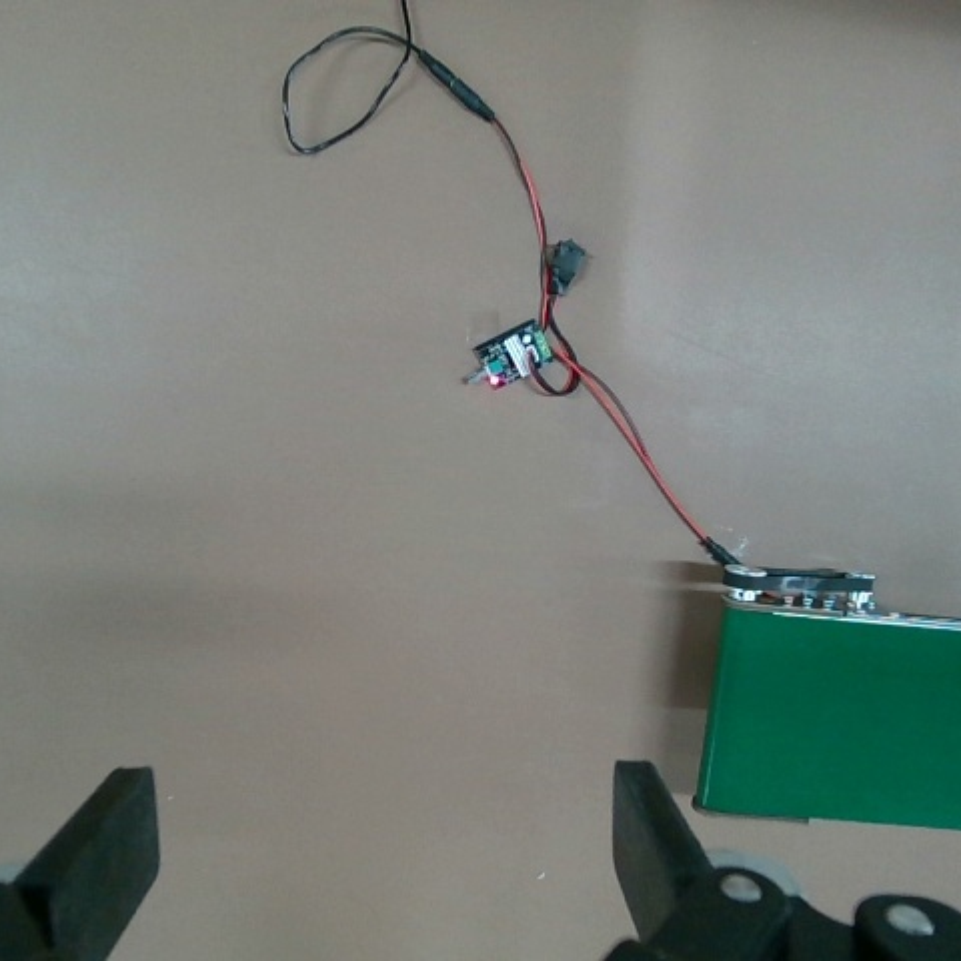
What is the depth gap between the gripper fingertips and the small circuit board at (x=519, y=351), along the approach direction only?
418 mm
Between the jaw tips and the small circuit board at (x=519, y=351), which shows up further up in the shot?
the small circuit board at (x=519, y=351)
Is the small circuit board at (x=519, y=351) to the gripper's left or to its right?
right
